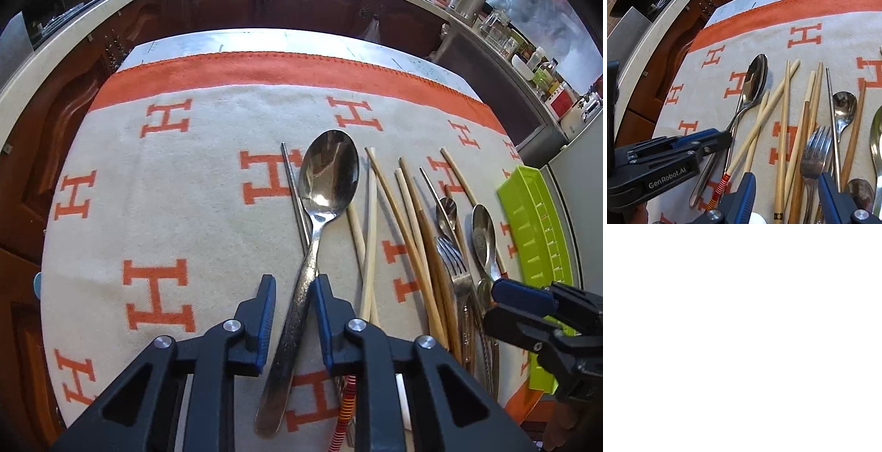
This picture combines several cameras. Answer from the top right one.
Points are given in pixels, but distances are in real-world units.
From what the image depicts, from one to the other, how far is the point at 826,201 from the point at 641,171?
12.6 centimetres

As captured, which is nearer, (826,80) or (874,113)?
(874,113)

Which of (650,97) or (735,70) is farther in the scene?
(650,97)

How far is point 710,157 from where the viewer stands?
0.235 meters

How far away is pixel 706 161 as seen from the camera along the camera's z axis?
236 mm

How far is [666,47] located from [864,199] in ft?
1.732

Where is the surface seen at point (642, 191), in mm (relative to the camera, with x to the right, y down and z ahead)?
(-79, 55, 120)

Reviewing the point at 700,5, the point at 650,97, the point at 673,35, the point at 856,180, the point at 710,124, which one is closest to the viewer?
the point at 856,180

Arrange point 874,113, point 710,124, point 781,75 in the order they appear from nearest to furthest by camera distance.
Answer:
point 874,113 < point 781,75 < point 710,124

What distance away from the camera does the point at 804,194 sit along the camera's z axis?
0.150 m

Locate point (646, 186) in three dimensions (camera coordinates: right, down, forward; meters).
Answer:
(-0.075, 0.051, 0.122)

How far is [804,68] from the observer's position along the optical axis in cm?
21.0

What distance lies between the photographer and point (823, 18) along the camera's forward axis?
0.232 meters

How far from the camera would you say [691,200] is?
0.224 m

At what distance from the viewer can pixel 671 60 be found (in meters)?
0.492

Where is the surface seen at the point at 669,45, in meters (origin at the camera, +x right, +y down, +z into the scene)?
(-0.212, -0.180, 0.481)

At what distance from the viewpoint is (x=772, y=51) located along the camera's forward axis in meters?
0.256

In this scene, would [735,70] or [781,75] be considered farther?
[735,70]

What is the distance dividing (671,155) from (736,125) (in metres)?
0.096

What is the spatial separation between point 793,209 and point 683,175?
3.76 inches

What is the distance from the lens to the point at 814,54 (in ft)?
0.694

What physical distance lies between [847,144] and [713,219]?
0.126 metres

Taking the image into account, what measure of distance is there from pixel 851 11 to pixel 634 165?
30.1cm
